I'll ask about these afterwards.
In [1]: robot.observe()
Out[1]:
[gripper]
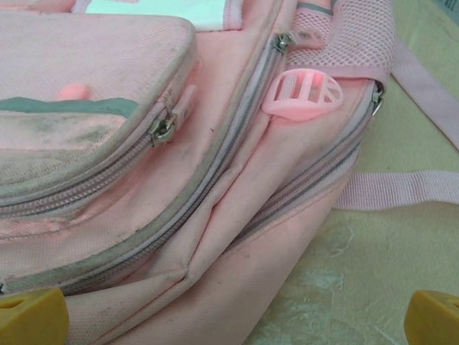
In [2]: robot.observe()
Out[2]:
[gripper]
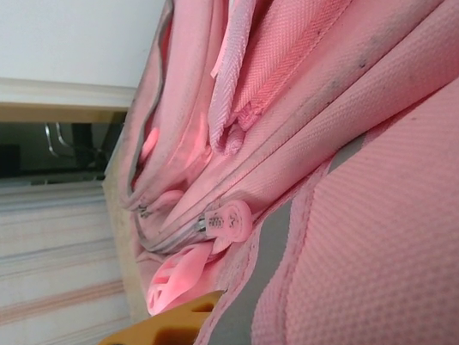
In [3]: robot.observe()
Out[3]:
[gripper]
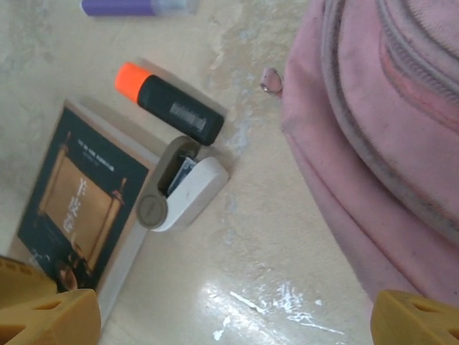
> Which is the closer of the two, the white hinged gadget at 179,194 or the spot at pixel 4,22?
The white hinged gadget at 179,194
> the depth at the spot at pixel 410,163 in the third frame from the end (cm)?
19.8 cm
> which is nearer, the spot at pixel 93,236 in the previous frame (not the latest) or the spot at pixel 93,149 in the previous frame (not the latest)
The spot at pixel 93,236 in the previous frame (not the latest)
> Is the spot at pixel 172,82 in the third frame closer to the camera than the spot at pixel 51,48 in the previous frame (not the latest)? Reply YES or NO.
YES
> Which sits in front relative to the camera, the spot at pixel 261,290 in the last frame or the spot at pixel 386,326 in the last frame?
The spot at pixel 386,326 in the last frame
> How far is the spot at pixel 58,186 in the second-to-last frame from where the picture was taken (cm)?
81.5 cm
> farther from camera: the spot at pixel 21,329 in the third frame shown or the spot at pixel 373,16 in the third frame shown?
The spot at pixel 373,16 in the third frame shown
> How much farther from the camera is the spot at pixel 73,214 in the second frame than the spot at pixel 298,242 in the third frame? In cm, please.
60.4 cm
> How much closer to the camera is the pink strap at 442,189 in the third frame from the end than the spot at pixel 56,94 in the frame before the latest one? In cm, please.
44.0 cm
